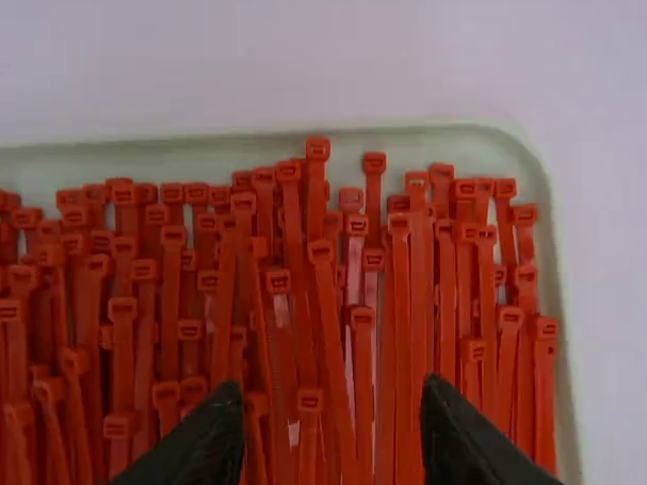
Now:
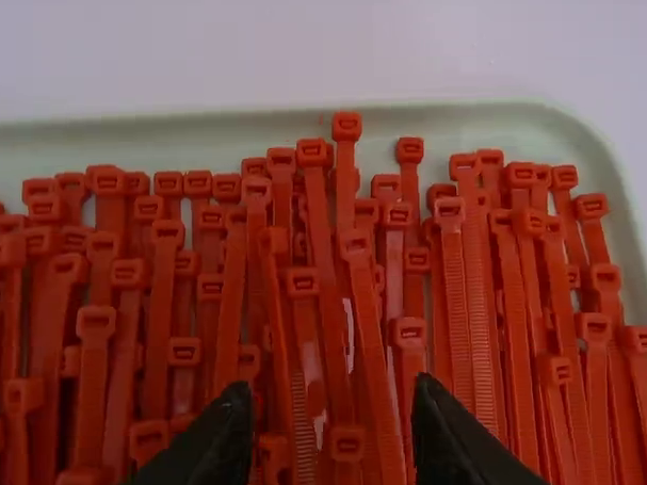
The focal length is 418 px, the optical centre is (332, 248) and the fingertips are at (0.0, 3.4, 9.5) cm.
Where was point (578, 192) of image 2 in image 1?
[515, 201]
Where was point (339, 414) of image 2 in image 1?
[304, 378]
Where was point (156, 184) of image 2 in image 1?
[162, 194]
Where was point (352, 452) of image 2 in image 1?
[313, 406]
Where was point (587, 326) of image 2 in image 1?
[503, 317]
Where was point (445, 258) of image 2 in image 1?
[394, 261]
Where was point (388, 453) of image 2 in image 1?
[341, 406]
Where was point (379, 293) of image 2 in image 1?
[341, 287]
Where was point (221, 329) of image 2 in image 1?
[217, 314]
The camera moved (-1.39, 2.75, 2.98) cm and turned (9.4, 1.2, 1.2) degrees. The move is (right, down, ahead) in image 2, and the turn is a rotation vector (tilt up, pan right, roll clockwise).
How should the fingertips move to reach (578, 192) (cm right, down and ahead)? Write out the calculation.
Same point in image 1: (515, 201)
Lens distortion: small
With the camera's turn undone = (515, 201) rotated by (-9.4, -1.2, -1.2) degrees = (503, 266)
Disparity in x = 503 - 578 = -75 px
Pixels from centre = 503 - 332 = 171 px
Depth = (focal length * move right - pixels from centre * move ahead) / disparity = (418 * (-1.39) - 171 * 2.98) / (-75) = (-581.02 - 509.58) / (-75) = -1090.6 / (-75) = 14.5 cm
Right of the camera = (x - centre x) * depth / focal length = (578 - 332) * 14.5 / 418 = 8.5 cm
Down from the camera = (y - centre y) * depth / focal length = (192 - 248) * 14.5 / 418 = -1.9 cm
From the fingertips = (right, down, depth) - fingertips = (8.5, -1.9, 14.5) - (0.0, 3.4, 9.5) = (8.5, -5.3, 5.0) cm
Would the fingertips close on that exact spot? no
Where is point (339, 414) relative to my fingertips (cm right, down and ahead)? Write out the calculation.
Same point in image 1: (304, 378)
Lens distortion: small
With the camera's turn undone = (304, 378) rotated by (-9.4, -1.2, -1.2) degrees = (297, 459)
Disparity in y = 459 - 414 = 45 px
Pixels from centre = 459 - 248 = 211 px
Depth = (focal length * move down - pixels from centre * move ahead) / disparity = (418 * 2.75 - 211 * 2.98) / 45 = (1149.5 - 628.78) / 45 = 520.72 / 45 = 11.6 cm
Right of the camera = (x - centre x) * depth / focal length = (339 - 332) * 11.6 / 418 = 0.2 cm
Down from the camera = (y - centre y) * depth / focal length = (414 - 248) * 11.6 / 418 = 4.6 cm
From the fingertips = (right, down, depth) - fingertips = (0.2, 4.6, 11.6) - (0.0, 3.4, 9.5) = (0.2, 1.2, 2.1) cm
Would the fingertips close on that exact spot? no
